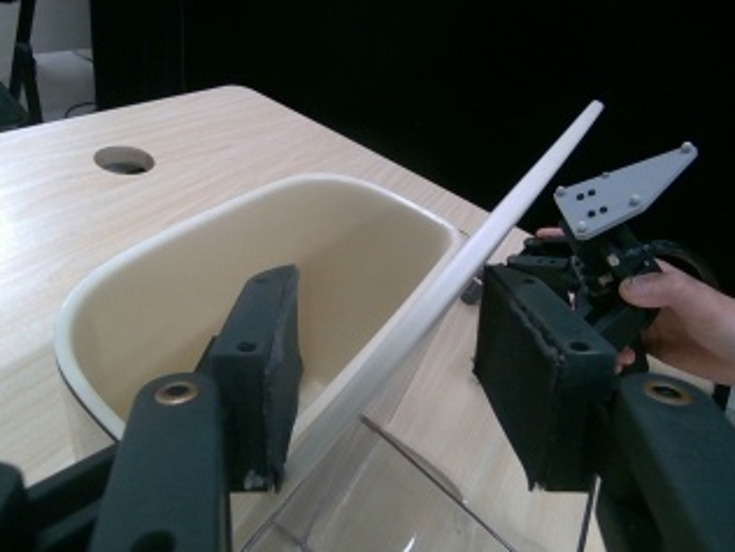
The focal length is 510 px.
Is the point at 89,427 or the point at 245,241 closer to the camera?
the point at 89,427

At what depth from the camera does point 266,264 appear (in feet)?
0.70

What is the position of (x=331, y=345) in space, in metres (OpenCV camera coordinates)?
(-0.019, 0.036, 0.262)

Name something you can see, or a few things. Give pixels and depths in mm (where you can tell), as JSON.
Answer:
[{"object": "clear container", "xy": [394, 494]}, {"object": "lid", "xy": [496, 229]}, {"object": "tub", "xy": [231, 264], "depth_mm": 192}]

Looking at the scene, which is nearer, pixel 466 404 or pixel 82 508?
pixel 82 508

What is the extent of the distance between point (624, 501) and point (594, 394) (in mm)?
14

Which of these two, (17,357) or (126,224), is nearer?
(17,357)

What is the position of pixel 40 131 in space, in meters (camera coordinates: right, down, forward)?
(-0.289, -0.128, 0.428)

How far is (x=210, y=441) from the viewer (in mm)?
60

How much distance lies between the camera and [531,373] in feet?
0.27

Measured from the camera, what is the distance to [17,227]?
33.4 centimetres

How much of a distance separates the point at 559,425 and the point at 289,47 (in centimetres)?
112.0

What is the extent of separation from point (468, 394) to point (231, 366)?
0.956 ft

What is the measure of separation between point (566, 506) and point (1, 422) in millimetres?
306

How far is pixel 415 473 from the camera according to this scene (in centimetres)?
28.3

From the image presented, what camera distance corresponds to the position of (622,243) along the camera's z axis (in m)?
0.32

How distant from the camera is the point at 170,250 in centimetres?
16.2

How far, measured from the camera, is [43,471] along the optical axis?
0.730 feet
